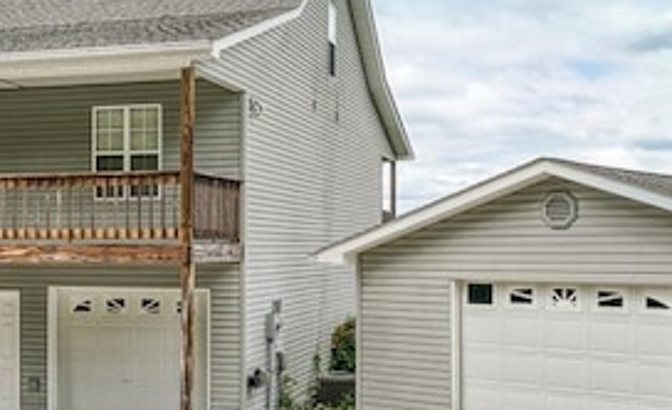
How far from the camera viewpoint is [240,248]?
15.9m

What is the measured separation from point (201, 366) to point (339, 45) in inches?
285

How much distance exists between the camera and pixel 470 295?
1368 centimetres

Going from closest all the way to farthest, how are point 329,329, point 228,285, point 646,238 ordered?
point 646,238 → point 228,285 → point 329,329

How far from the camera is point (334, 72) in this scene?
2049 centimetres

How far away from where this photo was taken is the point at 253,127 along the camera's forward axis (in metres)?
16.4

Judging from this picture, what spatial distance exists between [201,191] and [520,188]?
4171 mm

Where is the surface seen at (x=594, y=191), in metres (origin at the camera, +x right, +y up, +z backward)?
(2.83, 0.16, -12.69)

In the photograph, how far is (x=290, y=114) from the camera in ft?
59.3

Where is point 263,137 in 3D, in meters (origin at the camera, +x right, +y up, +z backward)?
(-1.10, 1.03, -16.86)

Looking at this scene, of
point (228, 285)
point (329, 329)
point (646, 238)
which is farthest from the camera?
point (329, 329)

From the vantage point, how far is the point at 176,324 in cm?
1643

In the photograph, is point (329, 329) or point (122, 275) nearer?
point (122, 275)

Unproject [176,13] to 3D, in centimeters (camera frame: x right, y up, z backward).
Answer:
(-253, 304, -1751)

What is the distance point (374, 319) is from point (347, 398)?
15.0 feet

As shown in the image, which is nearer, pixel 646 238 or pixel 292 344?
pixel 646 238

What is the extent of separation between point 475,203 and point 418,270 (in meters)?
1.17

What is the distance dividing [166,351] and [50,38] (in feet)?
16.0

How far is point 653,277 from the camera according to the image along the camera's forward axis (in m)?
12.3

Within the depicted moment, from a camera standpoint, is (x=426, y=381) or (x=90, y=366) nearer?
(x=426, y=381)

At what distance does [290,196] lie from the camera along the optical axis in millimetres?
18234

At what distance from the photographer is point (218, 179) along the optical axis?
15202 millimetres

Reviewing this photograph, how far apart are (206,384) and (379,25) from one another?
9311 mm
